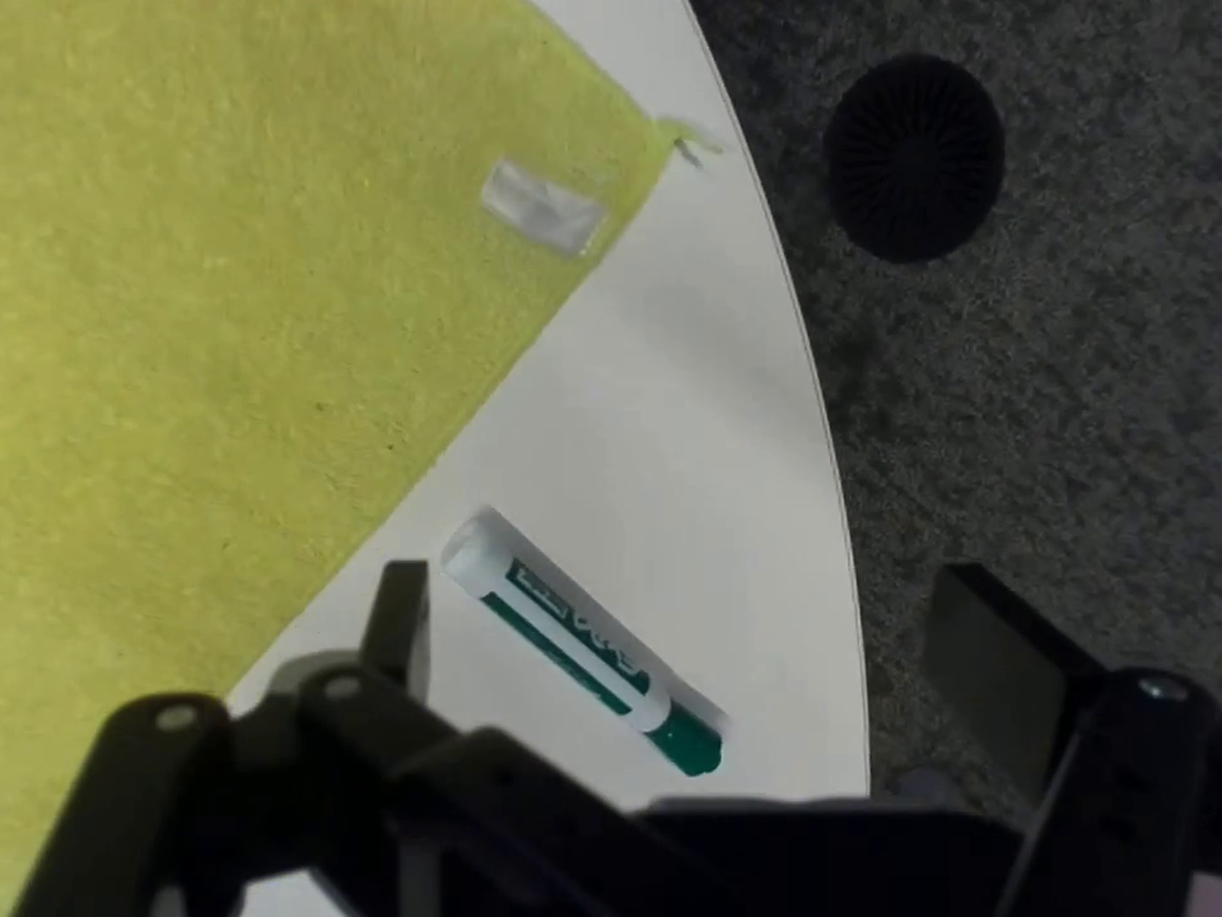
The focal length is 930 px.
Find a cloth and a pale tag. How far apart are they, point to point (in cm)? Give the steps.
Cloth: at (69, 382), depth ≈ 28.1 cm
Pale tag: at (541, 206), depth ≈ 28.7 cm
Difference across the image ≈ 15.2 cm
Depth difference = 28.7 − 28.1 = 0.6 cm
Straight-line distance = √(difference across the image² + depth difference²) = √(15.2² + 0.6²) = 15.2 cm
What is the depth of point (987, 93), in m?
1.06
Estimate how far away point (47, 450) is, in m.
0.28
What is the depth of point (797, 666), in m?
0.33
